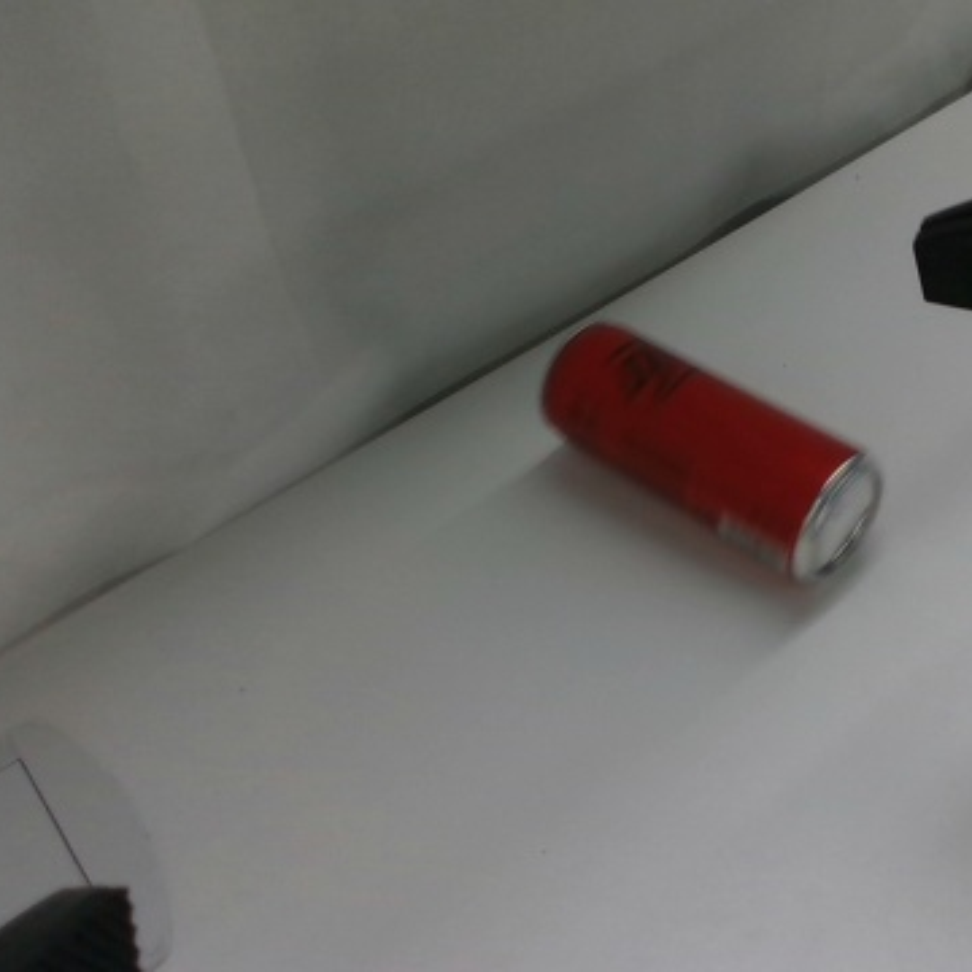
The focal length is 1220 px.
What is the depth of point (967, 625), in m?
0.444
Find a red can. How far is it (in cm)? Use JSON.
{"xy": [770, 481], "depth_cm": 43.3}
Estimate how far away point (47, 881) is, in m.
0.424
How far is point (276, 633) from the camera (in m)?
0.481
